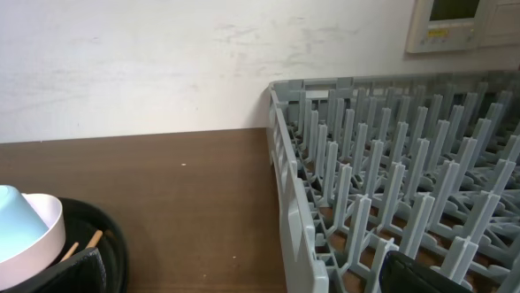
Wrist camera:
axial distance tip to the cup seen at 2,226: 157 millimetres.
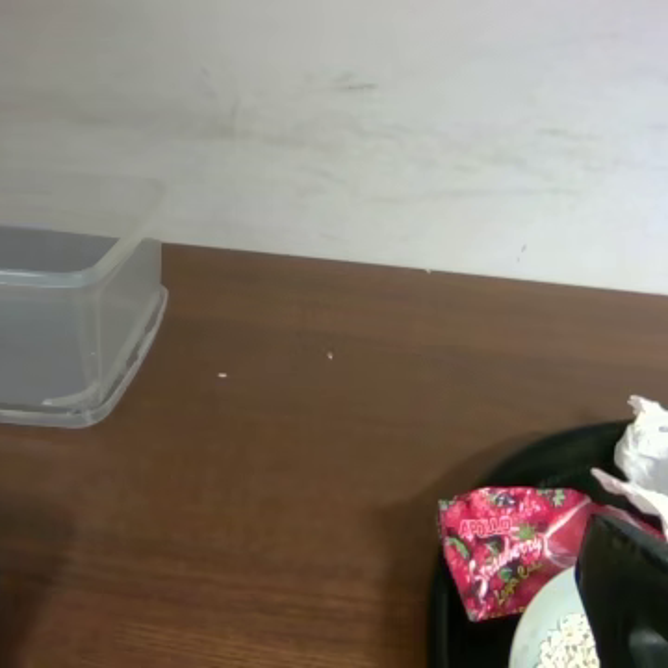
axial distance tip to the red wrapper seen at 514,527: 157 millimetres.
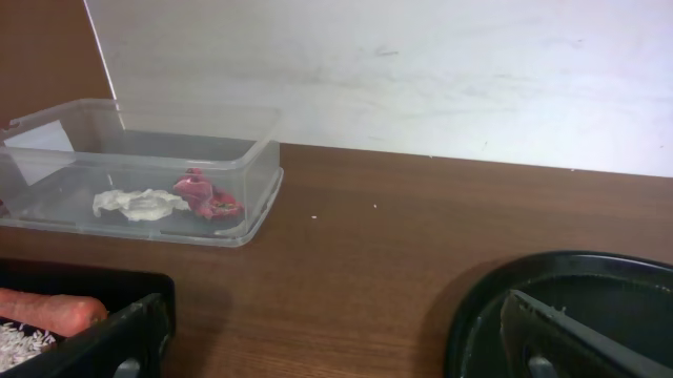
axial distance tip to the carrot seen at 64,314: 119 millimetres.
